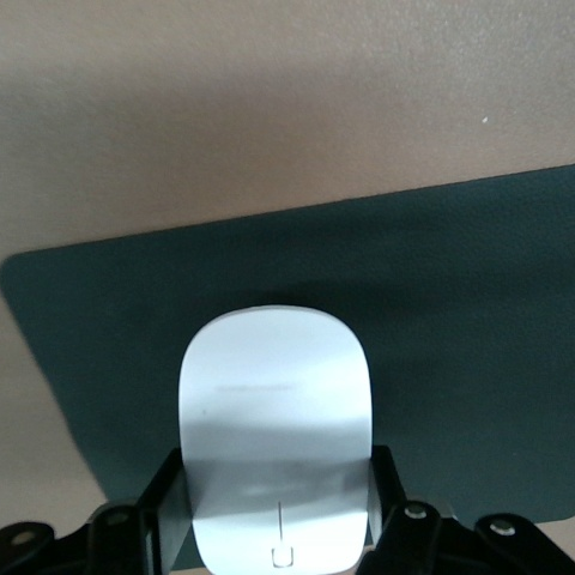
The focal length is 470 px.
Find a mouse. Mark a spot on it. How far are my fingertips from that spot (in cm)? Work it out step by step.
Where the fingertips would meet: at (281, 468), depth ≈ 16.4 cm
Mouse: at (277, 437), depth ≈ 14.7 cm
Forward = object depth - fingertip depth = 14.7 - 16.4 = -1.7 cm
Right of the fingertips ≈ 0.0 cm
Down from the fingertips ≈ -1.6 cm
Distance = √(forward² + right² + down²) = √((-1.7)² + 0.0² + (-1.6)²) = 2.3 cm
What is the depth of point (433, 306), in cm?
16.3
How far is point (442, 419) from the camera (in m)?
0.184
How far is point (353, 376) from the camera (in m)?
0.144
